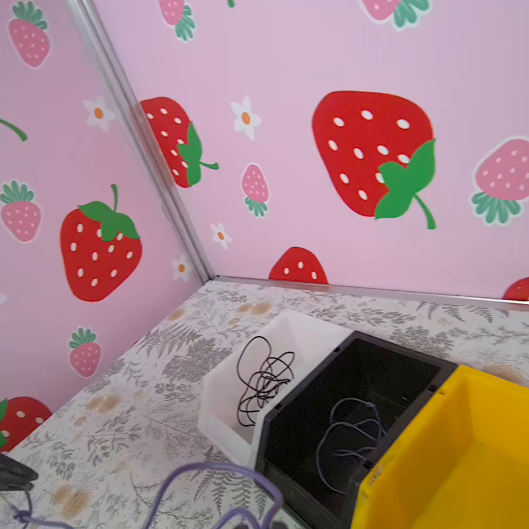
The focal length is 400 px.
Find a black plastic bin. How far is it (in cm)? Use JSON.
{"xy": [371, 369], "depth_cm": 44.8}
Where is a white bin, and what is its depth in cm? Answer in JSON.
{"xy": [295, 332], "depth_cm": 53.4}
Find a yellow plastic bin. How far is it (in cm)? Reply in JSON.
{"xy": [498, 484], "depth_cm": 33.9}
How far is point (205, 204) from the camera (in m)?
0.854
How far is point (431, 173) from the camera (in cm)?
51.4
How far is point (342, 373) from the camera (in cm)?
43.5
